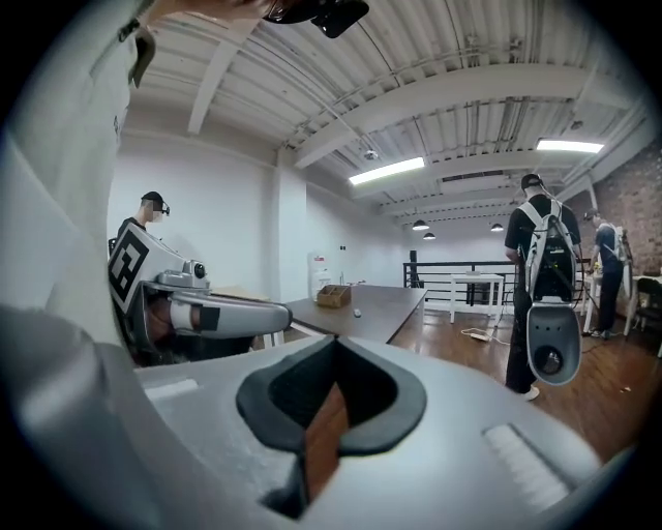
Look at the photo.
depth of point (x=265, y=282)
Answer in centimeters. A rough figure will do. Close to 212 centimeters.
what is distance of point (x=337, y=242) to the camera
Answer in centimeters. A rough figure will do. About 326 centimeters.
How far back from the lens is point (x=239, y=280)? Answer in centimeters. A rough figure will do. 185 centimeters or so.
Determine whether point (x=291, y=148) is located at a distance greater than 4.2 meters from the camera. No
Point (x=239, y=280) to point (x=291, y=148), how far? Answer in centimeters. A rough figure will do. About 213 centimeters, straight-line.
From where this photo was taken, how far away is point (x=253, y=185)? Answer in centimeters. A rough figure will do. It's 195 centimeters away.
